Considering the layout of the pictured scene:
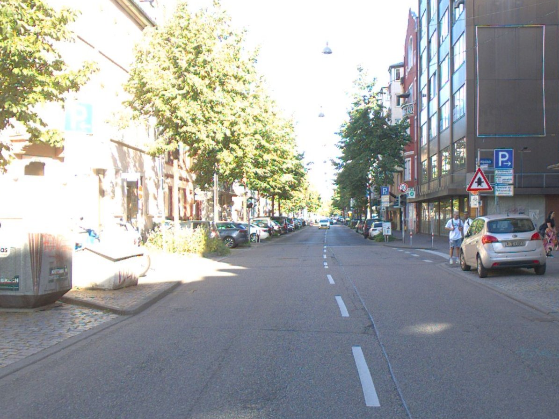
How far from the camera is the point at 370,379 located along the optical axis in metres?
7.28

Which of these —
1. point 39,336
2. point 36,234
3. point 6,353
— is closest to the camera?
point 6,353

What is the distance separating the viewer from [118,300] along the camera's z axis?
1389 cm

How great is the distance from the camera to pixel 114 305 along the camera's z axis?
42.6ft

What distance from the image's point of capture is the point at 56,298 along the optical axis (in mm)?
13442

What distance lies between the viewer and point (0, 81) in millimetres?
17981

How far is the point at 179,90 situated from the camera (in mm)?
35037

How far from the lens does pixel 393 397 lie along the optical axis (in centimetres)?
654

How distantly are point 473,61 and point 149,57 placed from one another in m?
20.4

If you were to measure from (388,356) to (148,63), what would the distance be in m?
28.9

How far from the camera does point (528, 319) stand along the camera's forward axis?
11.8 meters

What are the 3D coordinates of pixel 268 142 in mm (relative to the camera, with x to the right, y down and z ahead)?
(-811, -5003, 59631)

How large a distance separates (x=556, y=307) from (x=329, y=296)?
14.3 feet

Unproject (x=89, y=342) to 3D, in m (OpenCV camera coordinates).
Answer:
(-2.44, 1.62, 9.86)

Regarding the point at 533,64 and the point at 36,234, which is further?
the point at 533,64

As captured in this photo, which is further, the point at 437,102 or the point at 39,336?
the point at 437,102

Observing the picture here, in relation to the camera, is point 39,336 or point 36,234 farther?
point 36,234

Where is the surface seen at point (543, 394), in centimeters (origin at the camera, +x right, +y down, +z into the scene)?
(235, 158, 658)

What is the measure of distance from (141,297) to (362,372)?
7.73 meters

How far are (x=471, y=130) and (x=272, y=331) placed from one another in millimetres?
36973

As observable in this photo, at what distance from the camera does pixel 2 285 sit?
1249 centimetres

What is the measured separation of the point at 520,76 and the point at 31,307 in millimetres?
38247

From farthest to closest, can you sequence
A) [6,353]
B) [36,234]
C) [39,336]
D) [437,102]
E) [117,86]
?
[437,102]
[117,86]
[36,234]
[39,336]
[6,353]
